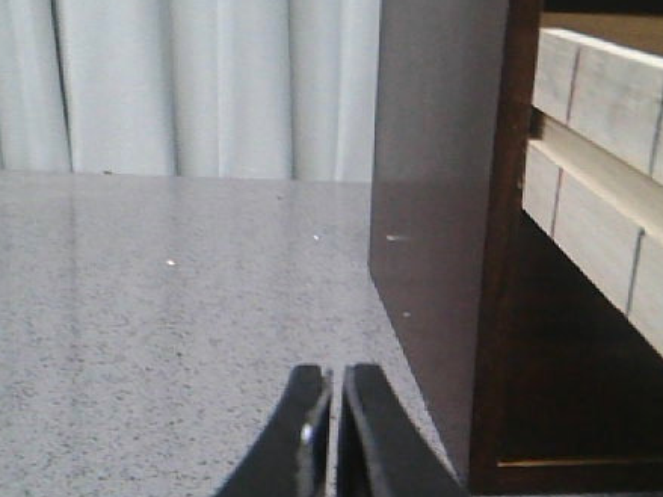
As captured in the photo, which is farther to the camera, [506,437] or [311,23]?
[311,23]

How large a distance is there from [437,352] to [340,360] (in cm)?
7.8

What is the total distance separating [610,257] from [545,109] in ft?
0.212

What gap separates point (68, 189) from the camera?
0.706 meters

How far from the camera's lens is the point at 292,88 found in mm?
746

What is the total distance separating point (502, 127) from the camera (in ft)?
0.836

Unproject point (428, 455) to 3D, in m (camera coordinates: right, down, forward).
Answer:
(0.011, 0.024, 0.087)

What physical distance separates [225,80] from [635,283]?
23.67 inches

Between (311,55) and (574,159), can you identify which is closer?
(574,159)

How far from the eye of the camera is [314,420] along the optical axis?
0.308 ft

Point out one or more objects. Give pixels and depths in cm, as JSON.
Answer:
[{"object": "dark wood cabinet", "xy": [437, 177], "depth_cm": 33.7}]

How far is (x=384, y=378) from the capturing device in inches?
4.27

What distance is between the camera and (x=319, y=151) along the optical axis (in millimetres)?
769

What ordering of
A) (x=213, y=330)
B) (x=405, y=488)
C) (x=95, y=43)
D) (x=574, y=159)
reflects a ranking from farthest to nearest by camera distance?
(x=95, y=43) → (x=213, y=330) → (x=574, y=159) → (x=405, y=488)

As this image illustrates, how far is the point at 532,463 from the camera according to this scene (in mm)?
298

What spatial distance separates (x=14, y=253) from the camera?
0.540m

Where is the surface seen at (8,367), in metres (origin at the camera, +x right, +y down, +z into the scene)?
(-0.161, 0.059, 0.381)

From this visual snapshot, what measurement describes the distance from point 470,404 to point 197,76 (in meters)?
0.540
